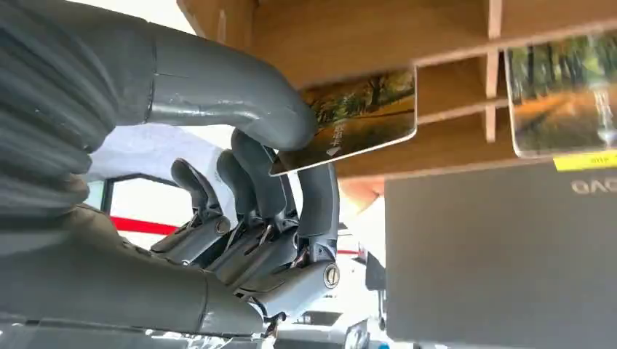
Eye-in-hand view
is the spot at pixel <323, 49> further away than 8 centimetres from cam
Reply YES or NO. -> YES.
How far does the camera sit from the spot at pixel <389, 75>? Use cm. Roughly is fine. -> 12 centimetres.
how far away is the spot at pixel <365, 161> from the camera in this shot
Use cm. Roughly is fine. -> 18 centimetres.
